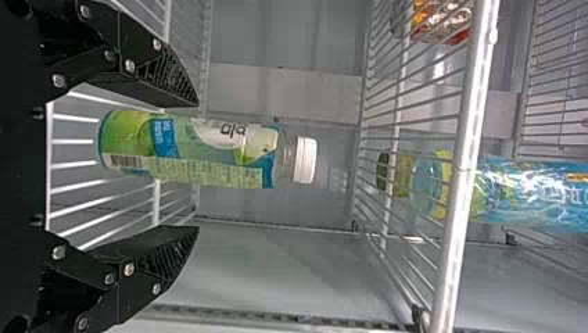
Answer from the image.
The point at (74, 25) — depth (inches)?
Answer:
4.2 in.
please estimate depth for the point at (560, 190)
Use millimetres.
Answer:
255 mm.
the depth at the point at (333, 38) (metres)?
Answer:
0.534 m.
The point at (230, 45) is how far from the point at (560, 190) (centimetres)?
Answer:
49.9 cm.
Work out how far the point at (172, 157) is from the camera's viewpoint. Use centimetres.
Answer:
24.5 cm.
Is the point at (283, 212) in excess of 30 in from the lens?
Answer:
No.
